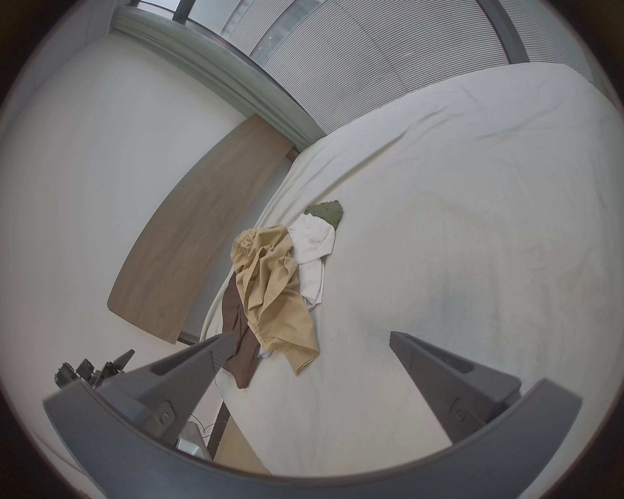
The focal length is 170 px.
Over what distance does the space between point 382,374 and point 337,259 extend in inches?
8.87

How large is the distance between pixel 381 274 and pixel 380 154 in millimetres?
388

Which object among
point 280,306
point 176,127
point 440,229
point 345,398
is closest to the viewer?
point 345,398

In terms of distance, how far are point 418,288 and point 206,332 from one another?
2.731ft

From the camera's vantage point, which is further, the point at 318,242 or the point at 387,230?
the point at 318,242

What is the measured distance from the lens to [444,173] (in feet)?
0.846

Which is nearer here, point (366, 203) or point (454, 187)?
point (454, 187)

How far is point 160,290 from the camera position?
24.11 inches

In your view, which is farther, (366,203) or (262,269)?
(366,203)

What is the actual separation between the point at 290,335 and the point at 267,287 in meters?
0.103

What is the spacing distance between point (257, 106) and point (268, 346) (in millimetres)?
1353

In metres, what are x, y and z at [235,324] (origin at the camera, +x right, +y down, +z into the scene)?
(-0.221, 0.216, 0.439)

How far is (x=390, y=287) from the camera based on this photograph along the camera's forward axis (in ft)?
0.792

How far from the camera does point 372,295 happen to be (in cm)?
25.7

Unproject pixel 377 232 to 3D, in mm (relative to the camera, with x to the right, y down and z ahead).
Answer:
(128, -35, 315)

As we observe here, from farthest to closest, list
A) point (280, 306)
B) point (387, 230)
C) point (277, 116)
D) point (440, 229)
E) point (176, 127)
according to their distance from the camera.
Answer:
point (277, 116) → point (176, 127) → point (280, 306) → point (387, 230) → point (440, 229)

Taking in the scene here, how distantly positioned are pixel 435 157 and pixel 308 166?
0.676 m

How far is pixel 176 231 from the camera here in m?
0.688

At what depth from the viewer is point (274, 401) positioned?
25.6 cm

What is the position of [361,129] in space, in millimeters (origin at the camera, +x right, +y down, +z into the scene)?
(231, -560, 664)

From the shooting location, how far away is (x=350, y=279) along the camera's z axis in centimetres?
30.3

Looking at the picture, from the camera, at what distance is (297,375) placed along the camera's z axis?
0.263 metres

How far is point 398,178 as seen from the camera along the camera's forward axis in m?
0.342
